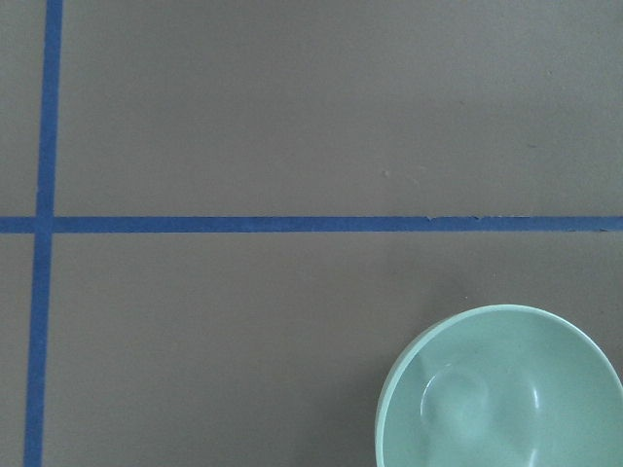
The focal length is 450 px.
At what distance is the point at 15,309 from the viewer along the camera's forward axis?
26.2 cm

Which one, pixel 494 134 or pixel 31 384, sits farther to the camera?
pixel 494 134

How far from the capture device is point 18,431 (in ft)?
0.84

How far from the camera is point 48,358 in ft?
0.86

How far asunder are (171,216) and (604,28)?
32.3 centimetres

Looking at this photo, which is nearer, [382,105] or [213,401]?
[213,401]

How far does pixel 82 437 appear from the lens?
0.26 meters

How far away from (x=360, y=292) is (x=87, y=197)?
0.18 m

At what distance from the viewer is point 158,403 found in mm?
265

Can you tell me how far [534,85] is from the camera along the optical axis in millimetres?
307

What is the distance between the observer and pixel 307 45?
29.4cm

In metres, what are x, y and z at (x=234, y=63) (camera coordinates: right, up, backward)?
(-0.050, 0.110, -0.288)

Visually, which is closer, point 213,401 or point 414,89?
point 213,401

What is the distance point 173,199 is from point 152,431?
0.450ft

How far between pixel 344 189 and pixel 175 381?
155mm

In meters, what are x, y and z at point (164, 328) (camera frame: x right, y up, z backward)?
(-0.087, -0.055, -0.270)

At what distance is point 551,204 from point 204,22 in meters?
0.26

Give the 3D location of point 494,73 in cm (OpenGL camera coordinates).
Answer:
(12.3, 11.0, -30.5)

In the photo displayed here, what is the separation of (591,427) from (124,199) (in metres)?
0.31

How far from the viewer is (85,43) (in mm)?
280

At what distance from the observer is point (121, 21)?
0.931 feet
